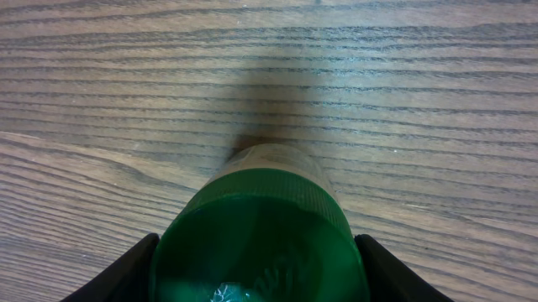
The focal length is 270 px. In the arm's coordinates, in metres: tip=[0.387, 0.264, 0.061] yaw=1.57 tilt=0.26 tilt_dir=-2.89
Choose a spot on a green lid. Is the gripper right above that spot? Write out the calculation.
Green lid: at (256, 246)
Where the gripper would land: (265, 249)
Gap right in the image: about 0.000 m
Gap up in the image: about 0.013 m
Image right, in the arm's axes = (cos(yaw), sin(yaw)) = (cos(1.57), sin(1.57)) = (0.001, 1.000)
Image up, in the arm's axes = (-sin(yaw), cos(yaw)) = (-1.000, 0.001)
Move = gap right * image right + gap up * image up = 0.000 * (0.001, 1.000) + 0.013 * (-1.000, 0.001) = (-0.013, 0.000) m
Target = tip + move = (0.387, 0.264) + (-0.013, 0.000) = (0.374, 0.264) m
Length of the move = sqrt((-0.013)^2 + 0.000^2) = 0.013 m
Lined up (within 0.02 m)? 0.013 < 0.02, so yes
